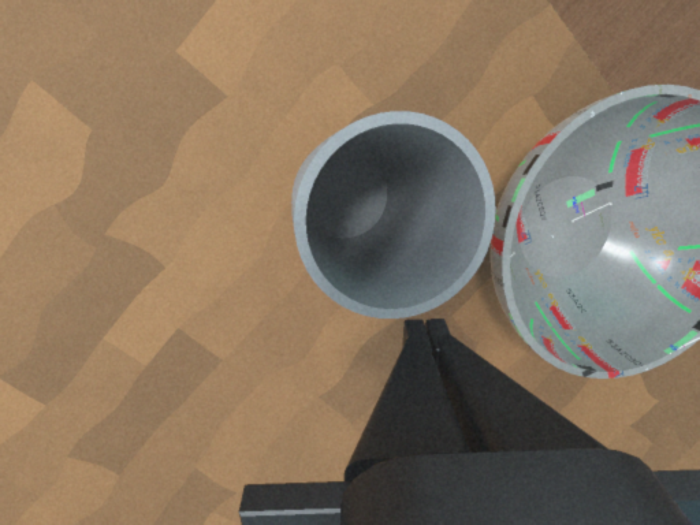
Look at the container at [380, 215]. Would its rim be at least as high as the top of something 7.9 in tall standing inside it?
Nope
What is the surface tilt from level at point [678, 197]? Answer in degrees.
49
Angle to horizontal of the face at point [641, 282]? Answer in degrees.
47
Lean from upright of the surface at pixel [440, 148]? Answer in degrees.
0
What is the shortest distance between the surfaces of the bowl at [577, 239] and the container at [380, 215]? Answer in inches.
1.8
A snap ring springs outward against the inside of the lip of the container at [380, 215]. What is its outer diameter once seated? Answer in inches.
2.6
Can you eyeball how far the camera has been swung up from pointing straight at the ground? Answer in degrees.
17
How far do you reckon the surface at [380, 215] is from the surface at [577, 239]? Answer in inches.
6.1
